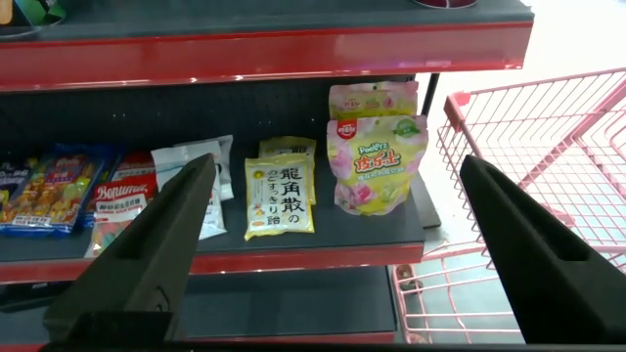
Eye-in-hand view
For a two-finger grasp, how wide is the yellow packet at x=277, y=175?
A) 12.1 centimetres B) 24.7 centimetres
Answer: A
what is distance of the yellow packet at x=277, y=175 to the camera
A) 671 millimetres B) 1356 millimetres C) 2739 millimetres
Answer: A
